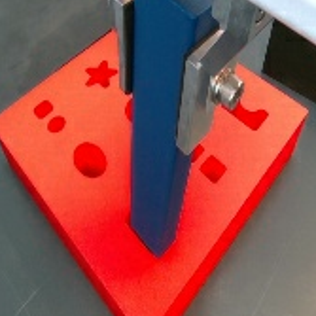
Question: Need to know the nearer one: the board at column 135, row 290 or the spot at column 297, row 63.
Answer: The board at column 135, row 290, I think.

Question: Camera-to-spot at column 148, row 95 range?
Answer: I'd estimate 0.154 m.

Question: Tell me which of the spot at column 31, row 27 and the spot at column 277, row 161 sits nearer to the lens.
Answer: Closer: the spot at column 277, row 161

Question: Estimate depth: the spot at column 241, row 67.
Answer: Its depth is about 0.333 m.

